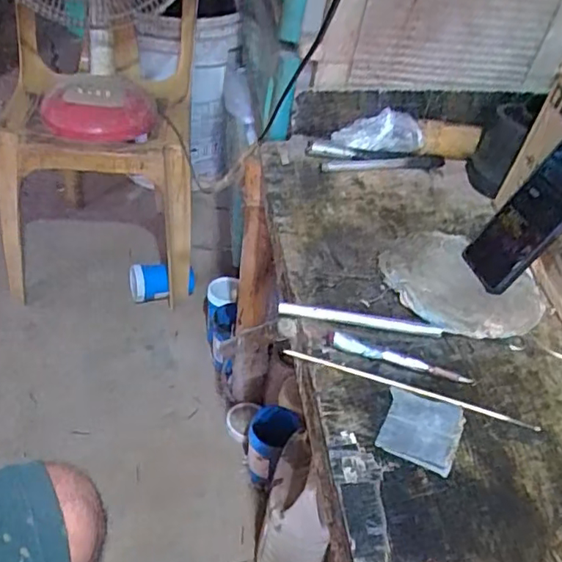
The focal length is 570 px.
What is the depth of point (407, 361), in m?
0.529
